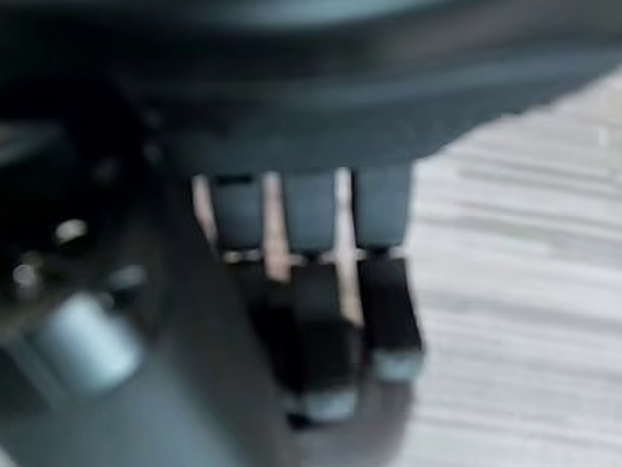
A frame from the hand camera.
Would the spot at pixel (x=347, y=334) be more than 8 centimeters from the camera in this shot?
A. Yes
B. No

A.

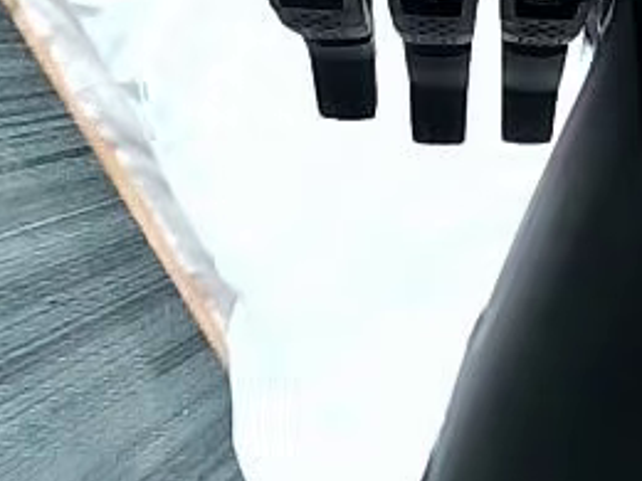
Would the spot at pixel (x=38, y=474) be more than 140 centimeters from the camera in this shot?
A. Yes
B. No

B.

